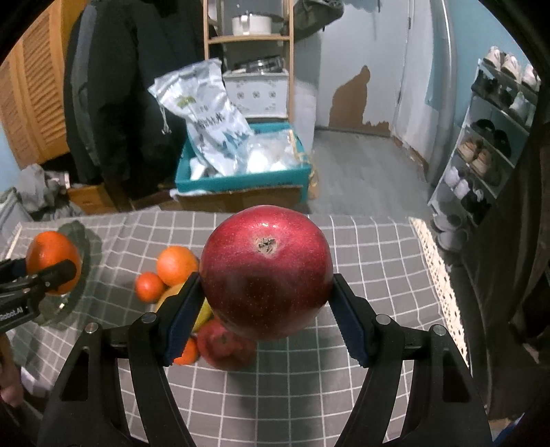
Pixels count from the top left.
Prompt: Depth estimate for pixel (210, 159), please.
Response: 21.5 inches or so.

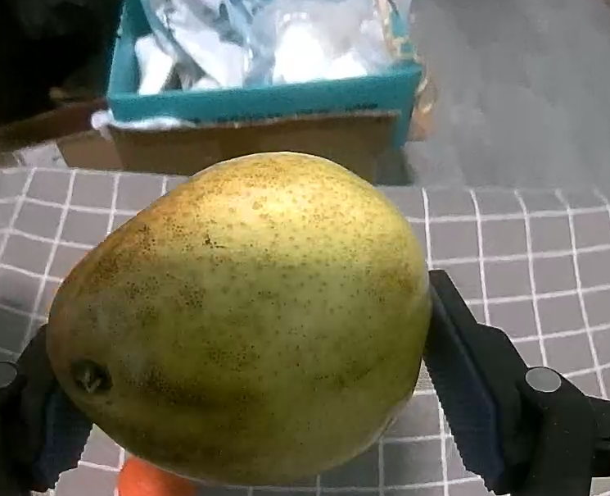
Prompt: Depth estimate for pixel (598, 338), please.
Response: 13.2 inches or so.

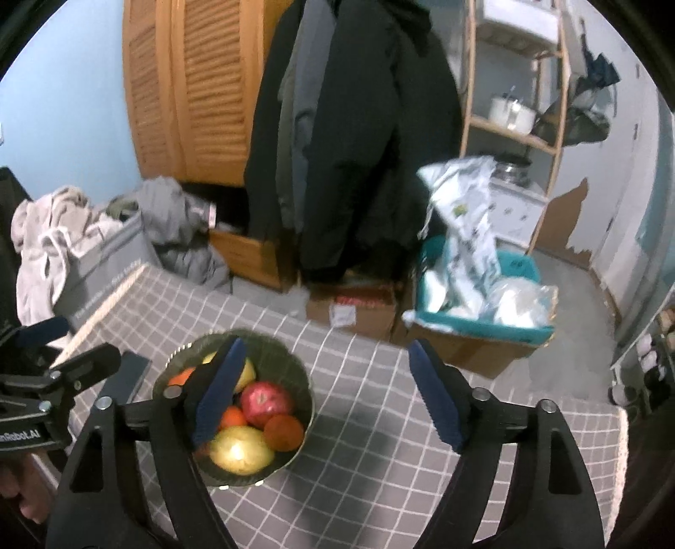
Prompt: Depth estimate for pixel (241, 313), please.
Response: 17.6 inches or so.

